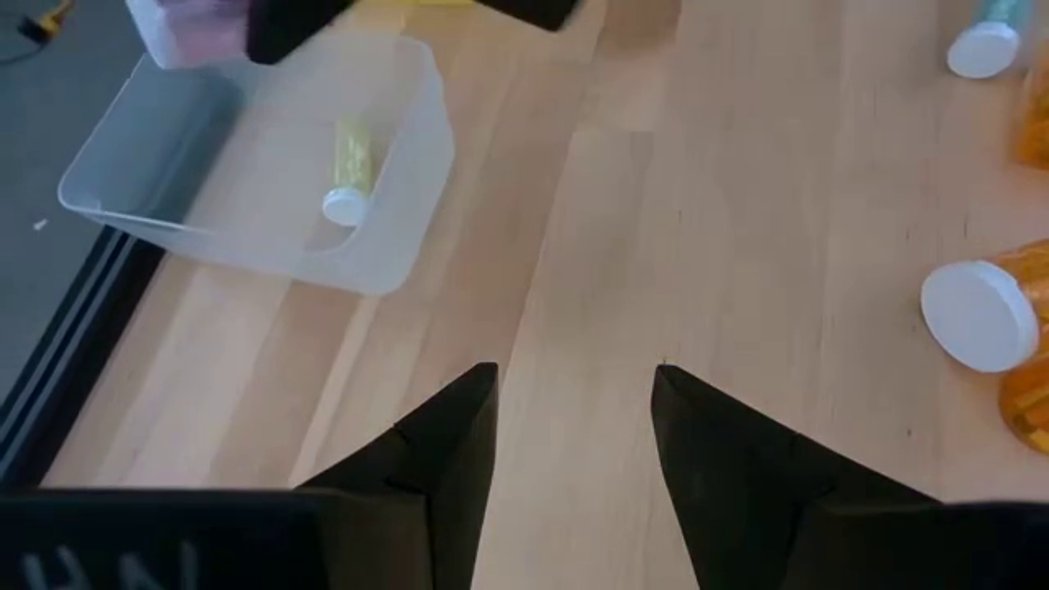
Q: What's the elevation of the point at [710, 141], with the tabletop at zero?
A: about 0 centimetres
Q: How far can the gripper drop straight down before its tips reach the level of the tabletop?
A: about 14 centimetres
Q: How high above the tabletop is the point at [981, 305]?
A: about 4 centimetres
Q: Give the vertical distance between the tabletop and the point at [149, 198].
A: about 3 centimetres
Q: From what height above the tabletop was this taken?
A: about 25 centimetres
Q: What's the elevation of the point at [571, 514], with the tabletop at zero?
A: about 0 centimetres
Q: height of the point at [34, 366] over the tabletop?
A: about 2 centimetres
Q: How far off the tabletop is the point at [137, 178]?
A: about 4 centimetres
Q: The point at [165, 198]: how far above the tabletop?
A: about 2 centimetres
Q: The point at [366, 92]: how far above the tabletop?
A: about 3 centimetres
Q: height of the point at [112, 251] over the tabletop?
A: about 2 centimetres
